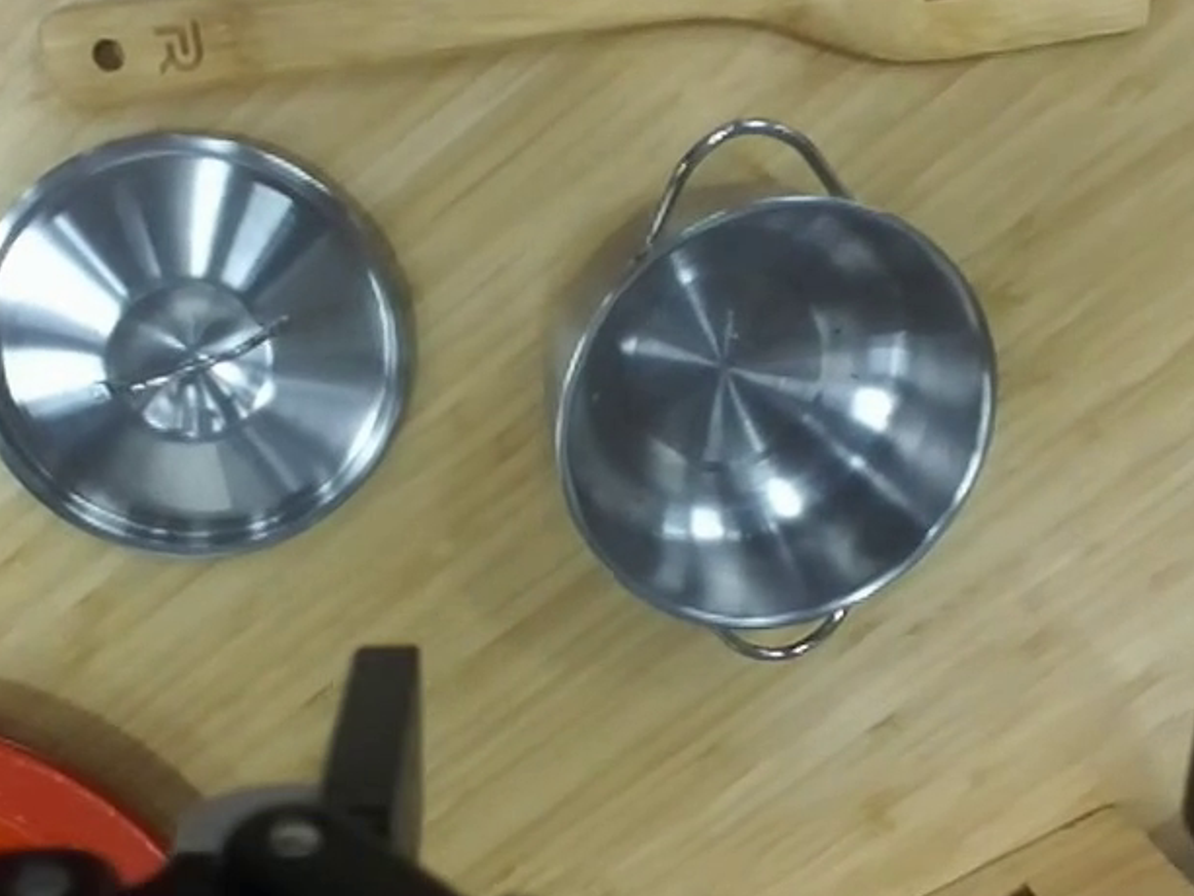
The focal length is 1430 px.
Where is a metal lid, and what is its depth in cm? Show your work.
Pixel: (65, 337)
Opposite edges: (186, 135), (186, 554)
Size in the image = 554 - 135 = 419 px
Real size ≈ 11.7 cm
Distance from the camera = focal length × real size / size in the image = 1430 × 11.7 / 419 = 39.9 cm
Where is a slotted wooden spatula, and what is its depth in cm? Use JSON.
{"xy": [513, 0], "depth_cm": 36.4}
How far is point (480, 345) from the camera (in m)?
0.41
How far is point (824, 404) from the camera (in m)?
0.40
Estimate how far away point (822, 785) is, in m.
0.50
